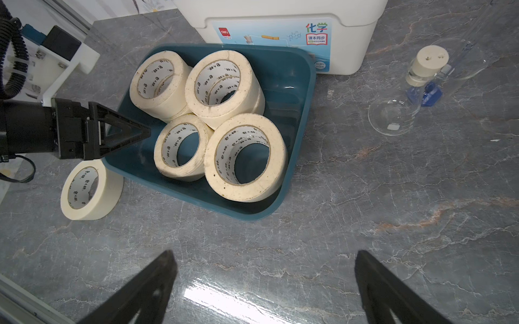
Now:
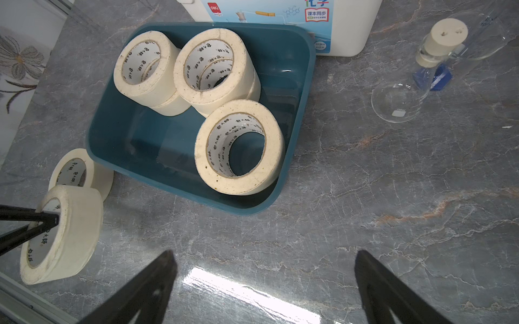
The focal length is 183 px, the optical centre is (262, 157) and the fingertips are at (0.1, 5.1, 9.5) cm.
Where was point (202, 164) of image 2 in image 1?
[211, 173]
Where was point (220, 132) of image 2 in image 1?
[227, 143]
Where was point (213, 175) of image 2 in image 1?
[221, 183]
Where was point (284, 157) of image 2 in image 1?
[287, 166]
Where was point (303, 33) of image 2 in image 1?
[304, 54]
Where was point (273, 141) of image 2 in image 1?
[277, 151]
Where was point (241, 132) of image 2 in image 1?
[246, 143]
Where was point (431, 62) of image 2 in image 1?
[419, 82]
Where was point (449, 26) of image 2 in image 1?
[432, 52]
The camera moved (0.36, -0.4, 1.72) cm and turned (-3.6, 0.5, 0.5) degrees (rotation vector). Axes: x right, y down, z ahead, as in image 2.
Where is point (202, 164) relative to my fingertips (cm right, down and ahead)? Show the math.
Same point in image 1: (211, 173)
Lens distortion: small
Without the rotation = (211, 173) rotated by (3.6, -0.5, -0.5) degrees = (210, 162)
Parallax in x = 210 - 202 = 8 px, too small to triangulate
Depth ~ 23.5 cm
Right of the camera = (x - centre x) * depth / focal length = (202 - 262) * 23.5 / 183 = -7.7 cm
Down from the camera = (y - centre y) * depth / focal length = (164 - 157) * 23.5 / 183 = 0.9 cm
From the fingertips = (right, down, depth) - fingertips = (-7.7, 0.9, 23.5) - (0.1, 5.1, 9.5) = (-7.8, -4.2, 14.0) cm
Would the fingertips close on that exact spot? no
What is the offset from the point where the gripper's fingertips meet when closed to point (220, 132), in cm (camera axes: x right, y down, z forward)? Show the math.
Same point in image 1: (227, 143)
Lens distortion: small
Without the rotation = (227, 143) rotated by (3.6, -0.5, -0.5) degrees = (225, 132)
Parallax in x = 225 - 220 = 5 px, too small to triangulate
Depth ~ 25.7 cm
Right of the camera ~ -6.0 cm
Down from the camera ~ -3.3 cm
From the fingertips = (right, down, depth) - fingertips = (-6.0, -3.3, 25.7) - (0.1, 5.1, 9.5) = (-6.1, -8.4, 16.2) cm
Would the fingertips close on that exact spot? no
